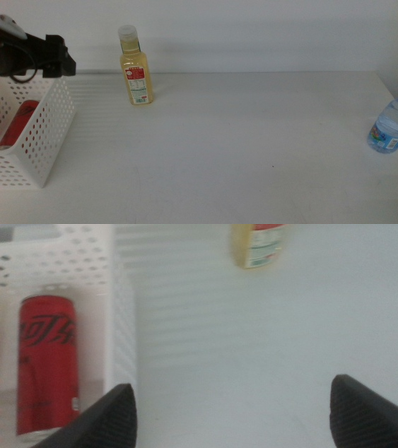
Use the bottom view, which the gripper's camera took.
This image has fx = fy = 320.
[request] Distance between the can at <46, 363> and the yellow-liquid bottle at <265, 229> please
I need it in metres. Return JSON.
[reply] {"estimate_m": 0.256}
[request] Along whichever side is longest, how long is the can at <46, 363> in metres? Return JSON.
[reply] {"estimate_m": 0.133}
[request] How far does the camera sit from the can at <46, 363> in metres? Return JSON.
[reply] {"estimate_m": 0.304}
